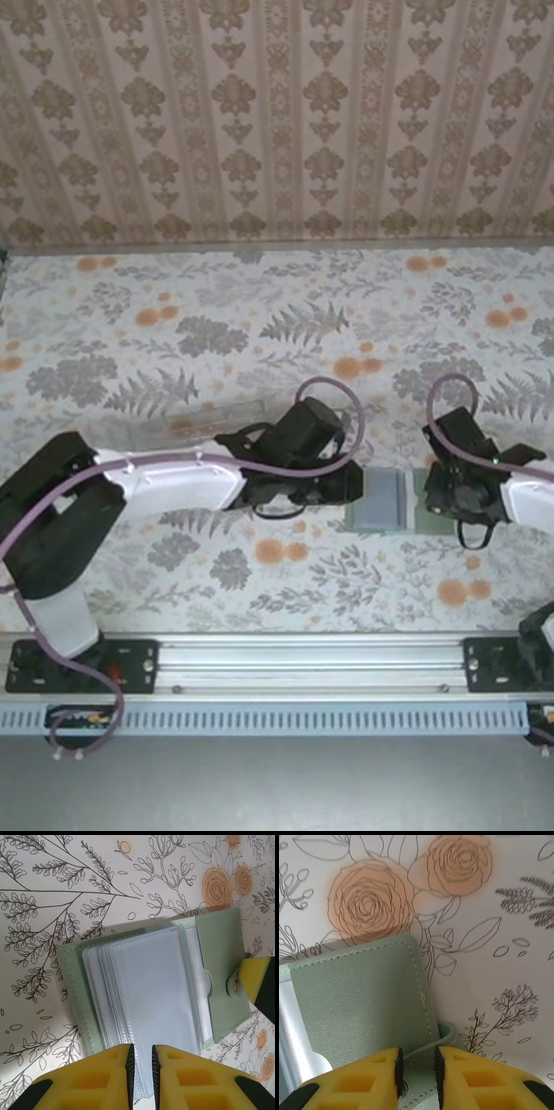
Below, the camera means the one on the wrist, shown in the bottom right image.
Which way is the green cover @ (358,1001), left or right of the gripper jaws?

left

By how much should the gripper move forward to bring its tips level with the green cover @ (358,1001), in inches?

0.5

